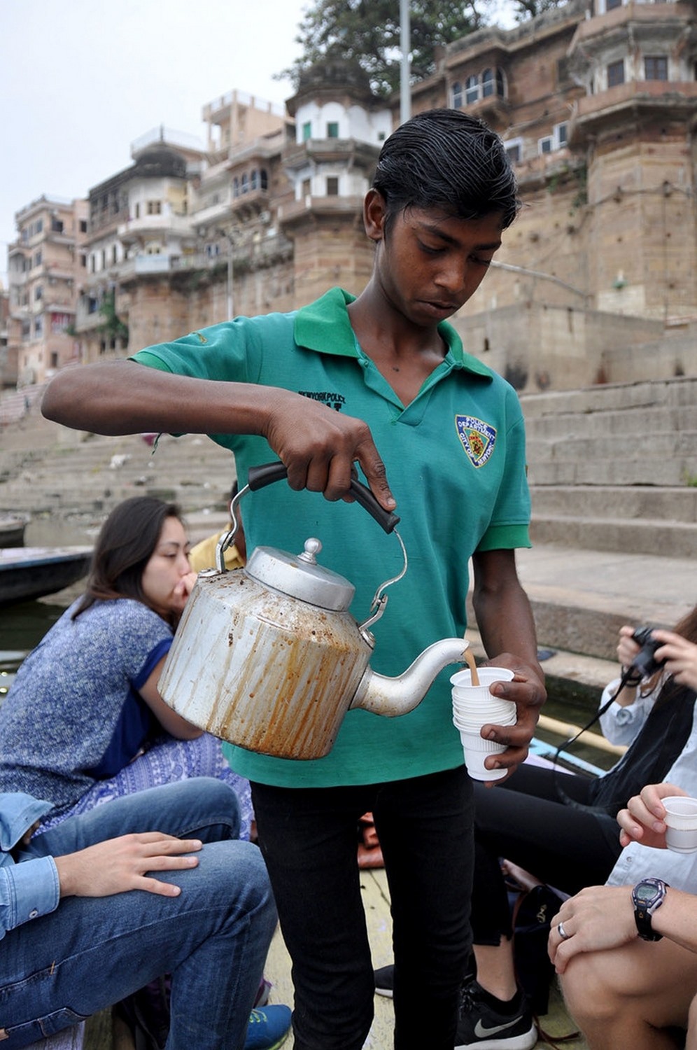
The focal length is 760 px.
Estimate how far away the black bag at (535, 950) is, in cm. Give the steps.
Edge pixels: (545, 885), (531, 1012)
Physical span ≈ 36.9 cm
Apparent span = √((545 − 531)² + (1012 − 885)²) = 128 px
Depth = focal length × physical span ÷ apparent span = 760 × 36.9 ÷ 128 = 219.1 cm
